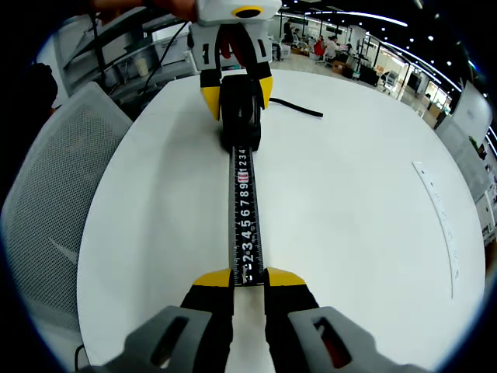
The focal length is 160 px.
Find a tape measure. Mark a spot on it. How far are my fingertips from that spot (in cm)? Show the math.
Where the fingertips would meet: pixel (256, 267), depth ≈ 12.5 cm
Tape measure: pixel (247, 264), depth ≈ 11.8 cm
Forward = object depth - fingertip depth = 11.8 - 12.5 = -0.7 cm
Right of the fingertips ≈ -0.7 cm
Down from the fingertips ≈ -0.6 cm
Distance = sqrt(forward^2 + right^2 + down^2) = sqrt((-0.7)^2 + (-0.7)^2 + (-0.6)^2) = 1.2 cm
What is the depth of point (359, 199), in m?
0.165
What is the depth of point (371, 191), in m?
0.171
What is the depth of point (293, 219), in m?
0.153
